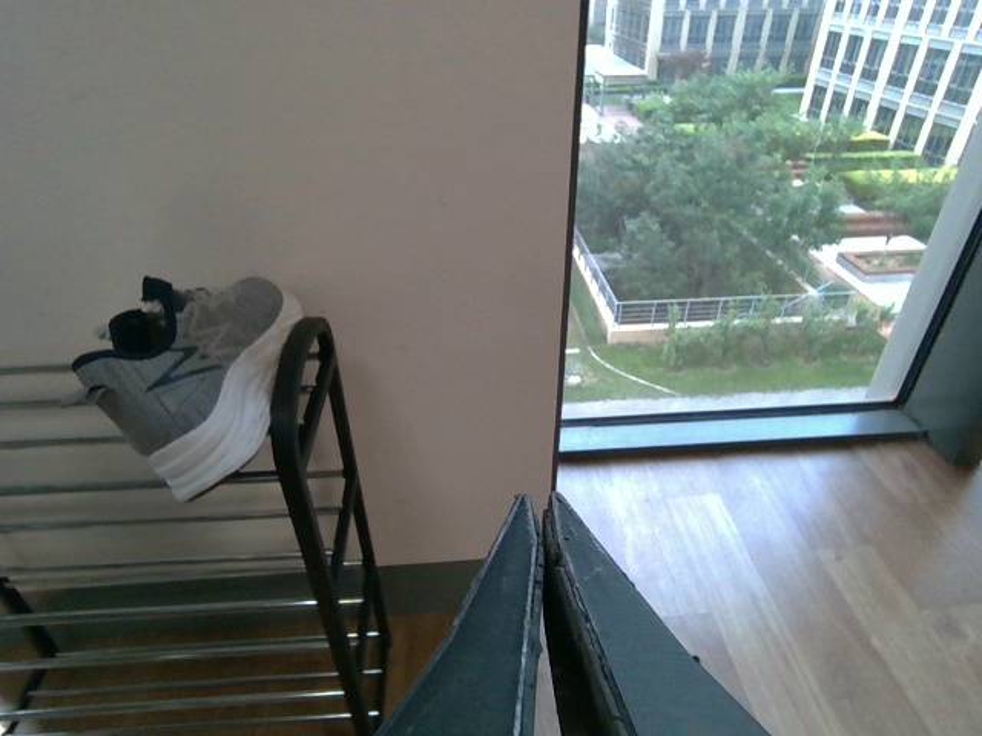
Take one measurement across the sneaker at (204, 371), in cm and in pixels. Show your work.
True size ≈ 12.9 cm
Endpoints: (132, 309), (267, 425)
Size in pixels = √((267 − 132)² + (425 − 309)²) = 178 px
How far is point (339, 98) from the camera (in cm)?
49.5
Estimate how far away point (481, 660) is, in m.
0.064
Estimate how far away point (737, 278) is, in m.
1.044
